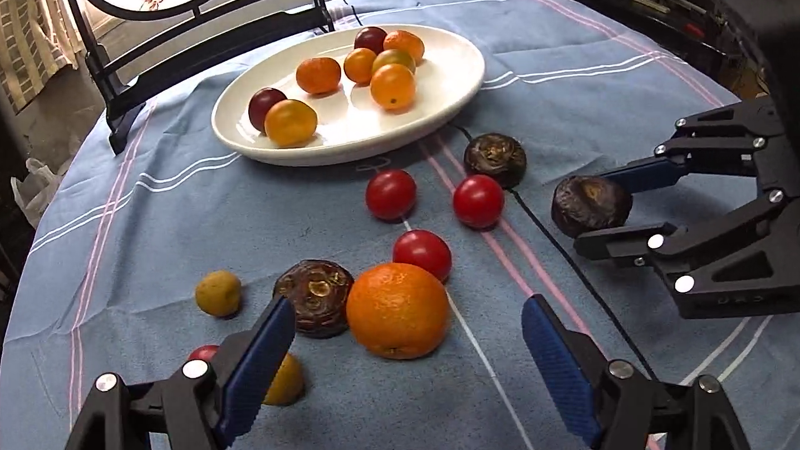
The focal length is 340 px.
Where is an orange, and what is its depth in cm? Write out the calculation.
Pixel: (398, 306)
Endpoints: (345, 311), (448, 311)
Size in the image = 448 − 345 = 103 px
Actual size ≈ 4.3 cm
Depth = focal length × actual size ÷ size in the image = 340 × 4.3 ÷ 103 = 14.2 cm
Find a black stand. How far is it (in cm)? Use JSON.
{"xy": [123, 99], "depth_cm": 35.6}
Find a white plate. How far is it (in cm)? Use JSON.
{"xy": [355, 127], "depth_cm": 27.2}
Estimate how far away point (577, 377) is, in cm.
7.0
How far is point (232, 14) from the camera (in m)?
0.885
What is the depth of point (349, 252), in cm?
19.9
